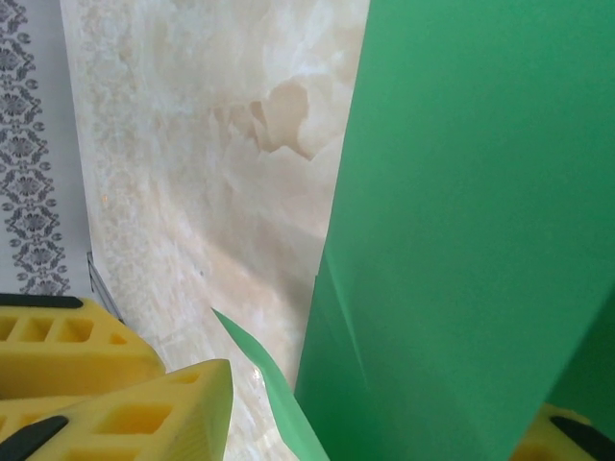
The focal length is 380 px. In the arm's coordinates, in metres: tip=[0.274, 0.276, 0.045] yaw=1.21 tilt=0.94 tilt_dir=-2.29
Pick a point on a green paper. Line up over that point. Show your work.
Green paper: pixel (466, 279)
Where the gripper would land: (394, 341)
Error right in the image ≈ 0.022 m
Error up in the image ≈ 0.024 m
Image right, in the arm's axes = (cos(yaw), sin(yaw)) = (cos(1.21), sin(1.21)) = (0.353, 0.936)
Image up, in the arm's axes = (-sin(yaw), cos(yaw)) = (-0.936, 0.353)
Move = error right · image right + error up · image up = 0.022 · (0.353, 0.936) + 0.024 · (-0.936, 0.353) = (-0.015, 0.029) m
New position = tip + move = (0.274, 0.276) + (-0.015, 0.029) = (0.259, 0.305) m
Length of the move = √((-0.015)² + 0.029²) = 0.033 m
Lined up already (within 0.02 m)? 0.033 ≥ 0.02, so no
